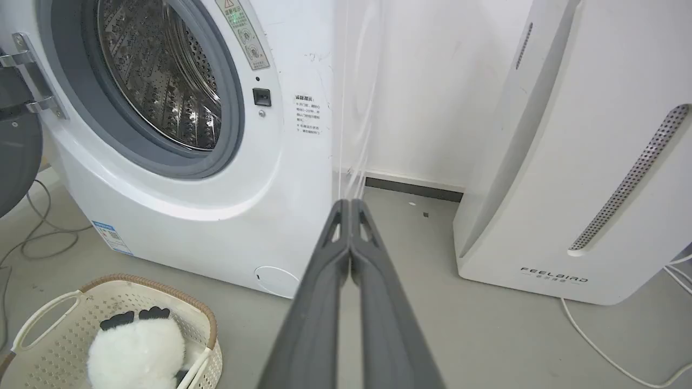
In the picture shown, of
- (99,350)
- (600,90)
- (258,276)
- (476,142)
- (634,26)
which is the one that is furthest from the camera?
(476,142)

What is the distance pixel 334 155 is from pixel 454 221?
22.43 inches

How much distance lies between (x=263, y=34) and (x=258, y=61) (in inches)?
1.59

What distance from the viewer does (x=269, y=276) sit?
570 mm

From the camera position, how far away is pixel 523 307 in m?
0.65

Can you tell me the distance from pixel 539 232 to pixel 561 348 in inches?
11.05

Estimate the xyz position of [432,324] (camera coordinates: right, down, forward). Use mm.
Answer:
(203, 305, 609)

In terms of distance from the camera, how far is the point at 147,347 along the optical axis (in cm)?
43.6

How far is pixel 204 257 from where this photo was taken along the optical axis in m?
0.59

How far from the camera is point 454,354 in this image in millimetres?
558

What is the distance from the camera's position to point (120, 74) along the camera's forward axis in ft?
1.66

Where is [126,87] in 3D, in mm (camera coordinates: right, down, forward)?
(-439, -210, 521)

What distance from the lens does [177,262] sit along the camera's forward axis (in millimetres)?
644

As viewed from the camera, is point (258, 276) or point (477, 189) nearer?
point (258, 276)

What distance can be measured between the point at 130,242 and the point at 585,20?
0.96 m

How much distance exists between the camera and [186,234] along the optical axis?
550mm

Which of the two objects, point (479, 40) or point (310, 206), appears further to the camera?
point (479, 40)

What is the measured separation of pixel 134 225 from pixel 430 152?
0.83 m

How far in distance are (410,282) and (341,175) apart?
1.331ft

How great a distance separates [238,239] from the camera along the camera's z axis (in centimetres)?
51.3

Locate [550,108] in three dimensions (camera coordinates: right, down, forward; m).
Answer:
(0.319, -0.129, 0.402)

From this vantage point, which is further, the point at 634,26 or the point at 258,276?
the point at 258,276

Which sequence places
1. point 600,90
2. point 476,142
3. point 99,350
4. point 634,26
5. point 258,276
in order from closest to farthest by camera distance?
point 634,26 → point 600,90 → point 99,350 → point 258,276 → point 476,142
